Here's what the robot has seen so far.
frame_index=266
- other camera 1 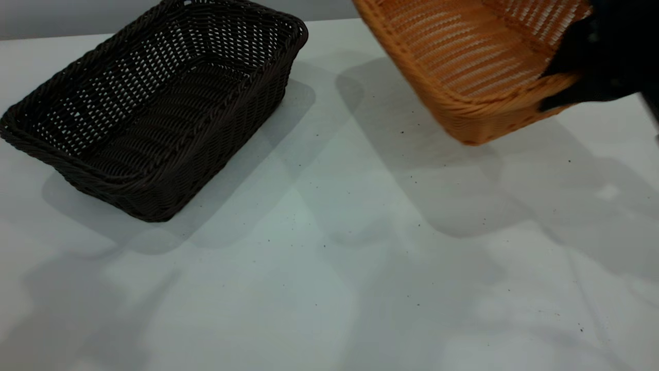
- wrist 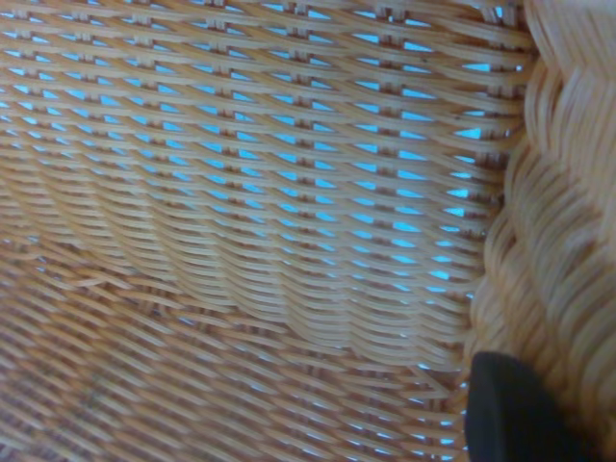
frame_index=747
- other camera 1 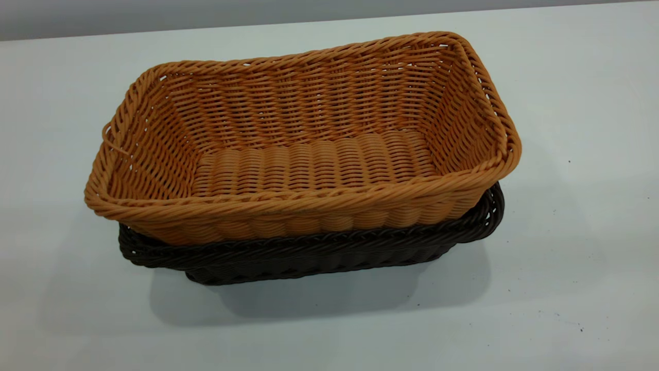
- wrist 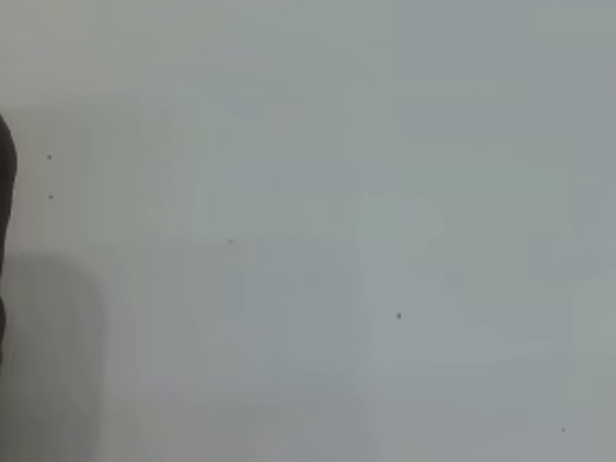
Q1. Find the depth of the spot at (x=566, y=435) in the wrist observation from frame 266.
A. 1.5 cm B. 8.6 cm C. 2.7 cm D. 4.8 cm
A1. B.

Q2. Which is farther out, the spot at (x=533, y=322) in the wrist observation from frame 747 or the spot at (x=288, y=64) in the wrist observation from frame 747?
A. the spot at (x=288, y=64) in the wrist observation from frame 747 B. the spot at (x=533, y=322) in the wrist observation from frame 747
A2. A.

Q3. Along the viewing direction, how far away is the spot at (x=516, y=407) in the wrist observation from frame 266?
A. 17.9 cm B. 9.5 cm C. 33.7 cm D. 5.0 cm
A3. B.

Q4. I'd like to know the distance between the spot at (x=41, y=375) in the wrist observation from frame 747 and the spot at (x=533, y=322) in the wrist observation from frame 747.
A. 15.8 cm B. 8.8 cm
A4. A.

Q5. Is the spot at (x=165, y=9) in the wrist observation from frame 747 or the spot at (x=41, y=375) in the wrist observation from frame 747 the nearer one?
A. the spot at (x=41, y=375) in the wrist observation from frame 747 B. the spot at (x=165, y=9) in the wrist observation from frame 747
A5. A.

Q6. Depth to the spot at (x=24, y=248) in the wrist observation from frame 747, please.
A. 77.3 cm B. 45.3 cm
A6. B.

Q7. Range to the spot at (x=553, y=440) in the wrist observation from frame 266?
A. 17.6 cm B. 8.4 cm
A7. B.

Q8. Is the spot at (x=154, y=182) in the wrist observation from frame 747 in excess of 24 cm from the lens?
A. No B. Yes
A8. B.

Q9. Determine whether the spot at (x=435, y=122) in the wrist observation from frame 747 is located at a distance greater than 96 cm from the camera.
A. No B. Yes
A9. A.

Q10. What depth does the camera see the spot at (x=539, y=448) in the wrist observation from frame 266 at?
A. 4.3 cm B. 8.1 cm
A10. B.

